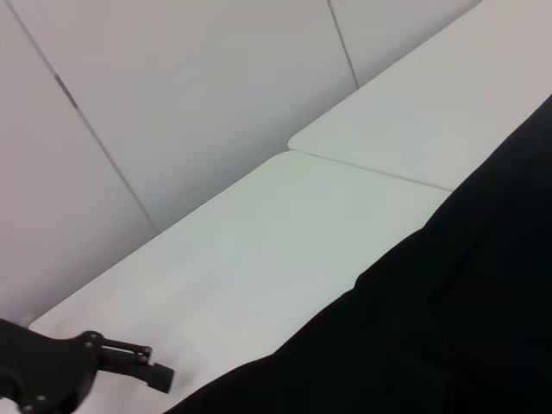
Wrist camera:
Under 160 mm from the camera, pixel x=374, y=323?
No

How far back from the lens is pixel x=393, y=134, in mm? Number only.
651

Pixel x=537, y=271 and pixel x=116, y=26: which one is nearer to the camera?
pixel x=537, y=271

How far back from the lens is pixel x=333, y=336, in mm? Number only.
397

